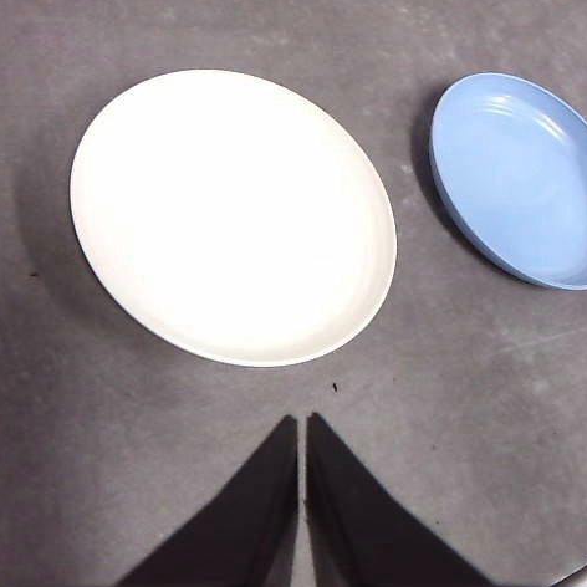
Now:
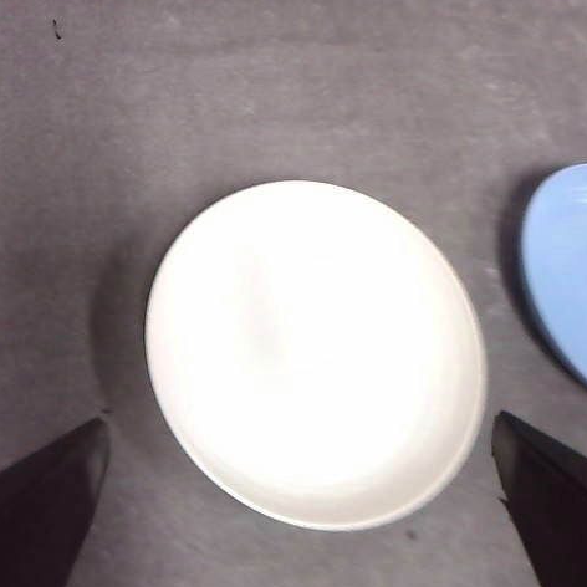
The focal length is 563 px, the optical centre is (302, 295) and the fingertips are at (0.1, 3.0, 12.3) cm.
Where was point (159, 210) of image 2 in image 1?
[81, 99]
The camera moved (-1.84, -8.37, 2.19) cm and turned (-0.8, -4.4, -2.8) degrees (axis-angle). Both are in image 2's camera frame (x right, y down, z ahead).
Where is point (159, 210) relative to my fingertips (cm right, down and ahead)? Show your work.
In image 1: (81, 99)
Lens distortion: small
Corrected for the turn = (81, 99) rotated by (0.8, 4.4, 2.8) degrees = (138, 86)
Disparity in y = 86 − 210 = -124 px
Pixels from centre = 86 − 295 = -209 px
Depth = (focal length × move down − pixels from centre × move ahead) ÷ disparity = (563 × (-8.37) − (-209) × 2.19) ÷ (-124) = (-4712.31 − (-457.71)) ÷ (-124) = -4254.6 ÷ (-124) = 34.3 cm
Right of the camera = (x − centre x) × depth ÷ focal length = (159 − 302) × 34.3 ÷ 563 = -8.7 cm
Down from the camera = (y − centre y) × depth ÷ focal length = (210 − 295) × 34.3 ÷ 563 = -5.2 cm
From the fingertips = (right, down, depth) − fingertips = (-8.7, -5.2, 34.3) − (0.1, 3.0, 12.3) = (-8.8, -8.2, 22.0) cm
Between the fingers? no
